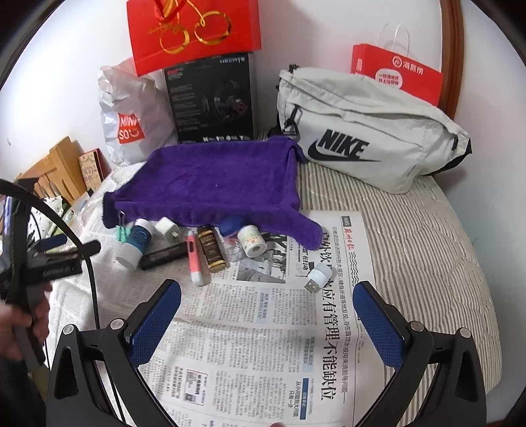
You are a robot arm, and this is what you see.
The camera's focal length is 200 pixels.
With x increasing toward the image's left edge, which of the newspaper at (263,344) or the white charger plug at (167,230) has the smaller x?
The newspaper
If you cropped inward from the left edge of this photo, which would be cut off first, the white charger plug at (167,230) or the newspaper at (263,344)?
The white charger plug
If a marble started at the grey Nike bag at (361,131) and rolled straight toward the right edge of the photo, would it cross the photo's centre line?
No
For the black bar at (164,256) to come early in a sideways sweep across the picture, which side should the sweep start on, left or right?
Left
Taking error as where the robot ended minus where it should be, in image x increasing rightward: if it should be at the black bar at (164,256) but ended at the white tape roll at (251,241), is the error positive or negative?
Positive
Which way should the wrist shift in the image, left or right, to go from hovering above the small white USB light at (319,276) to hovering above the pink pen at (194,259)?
Left
